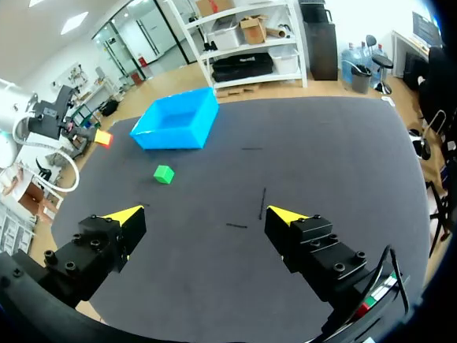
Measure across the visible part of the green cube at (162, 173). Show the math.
True size ≈ 4.6 cm
Edge pixels: (155, 170), (173, 179)
Apparent size = sqrt((173 - 155)^2 + (179 - 170)^2) = 20 px
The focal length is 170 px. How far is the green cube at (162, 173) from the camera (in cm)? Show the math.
Depth = focal length * true size / apparent size = 170 * 4.6 / 20 = 39.1 cm
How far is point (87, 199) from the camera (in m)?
0.457
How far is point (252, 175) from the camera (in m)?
0.305
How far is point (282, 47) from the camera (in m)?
1.493
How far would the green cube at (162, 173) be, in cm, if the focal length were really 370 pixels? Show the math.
Depth = focal length * true size / apparent size = 370 * 4.6 / 20 = 85.1 cm
